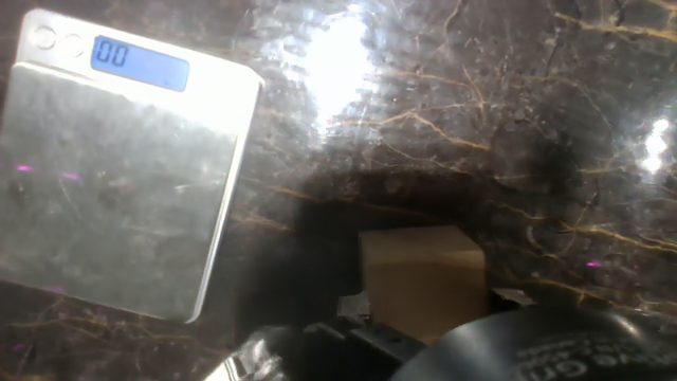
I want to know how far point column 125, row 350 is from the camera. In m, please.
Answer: 0.245
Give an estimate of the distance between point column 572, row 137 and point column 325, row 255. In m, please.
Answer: 0.136
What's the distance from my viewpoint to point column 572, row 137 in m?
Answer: 0.238
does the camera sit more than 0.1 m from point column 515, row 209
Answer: yes
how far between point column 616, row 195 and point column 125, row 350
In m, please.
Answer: 0.261
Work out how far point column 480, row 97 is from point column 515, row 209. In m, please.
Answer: 0.059
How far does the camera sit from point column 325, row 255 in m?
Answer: 0.242
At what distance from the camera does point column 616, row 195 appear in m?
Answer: 0.243
